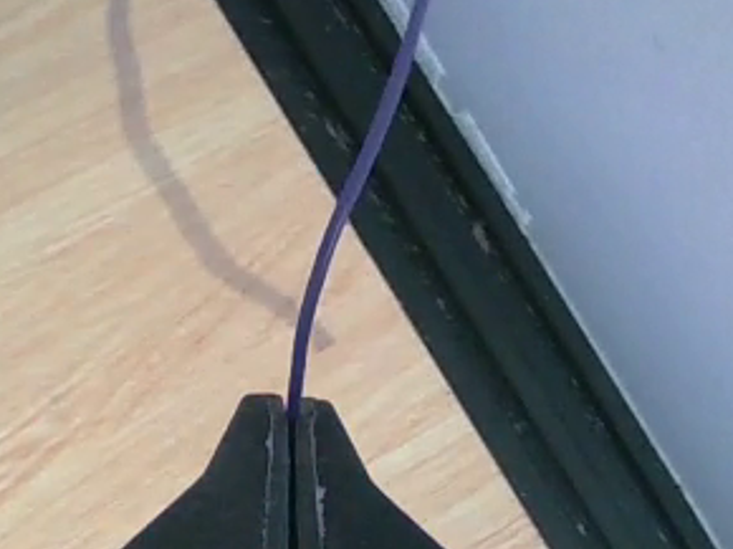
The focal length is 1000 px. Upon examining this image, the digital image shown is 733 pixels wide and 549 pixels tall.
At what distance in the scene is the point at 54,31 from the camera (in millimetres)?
331

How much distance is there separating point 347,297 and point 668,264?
10.8 cm

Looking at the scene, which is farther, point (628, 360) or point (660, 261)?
point (628, 360)

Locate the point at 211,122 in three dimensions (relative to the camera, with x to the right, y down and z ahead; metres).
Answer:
(-0.053, -0.052, 0.340)

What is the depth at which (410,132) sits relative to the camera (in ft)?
1.237

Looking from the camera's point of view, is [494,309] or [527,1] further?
[494,309]

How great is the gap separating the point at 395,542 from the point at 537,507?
0.275 meters

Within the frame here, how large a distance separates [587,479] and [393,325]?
0.301 feet

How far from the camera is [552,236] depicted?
38.4 centimetres

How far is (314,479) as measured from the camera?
0.106 metres

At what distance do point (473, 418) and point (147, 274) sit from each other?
0.124 metres

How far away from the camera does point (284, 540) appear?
0.089m

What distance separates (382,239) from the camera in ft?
1.158

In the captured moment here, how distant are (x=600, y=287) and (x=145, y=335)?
0.169 meters

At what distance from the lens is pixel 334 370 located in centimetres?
33.9

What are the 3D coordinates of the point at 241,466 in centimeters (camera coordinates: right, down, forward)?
(-1.4, 2.1, 11.0)

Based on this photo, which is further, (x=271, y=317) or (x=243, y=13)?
(x=243, y=13)

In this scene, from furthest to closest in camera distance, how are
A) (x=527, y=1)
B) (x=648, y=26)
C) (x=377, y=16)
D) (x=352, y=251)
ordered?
(x=377, y=16)
(x=352, y=251)
(x=527, y=1)
(x=648, y=26)

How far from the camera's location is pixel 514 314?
0.372m

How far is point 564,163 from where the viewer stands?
353 millimetres

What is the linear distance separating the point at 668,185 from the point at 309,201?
118 mm

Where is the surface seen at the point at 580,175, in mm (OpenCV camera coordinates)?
(74, -34, 351)

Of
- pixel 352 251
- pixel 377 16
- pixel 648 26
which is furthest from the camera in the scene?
pixel 377 16
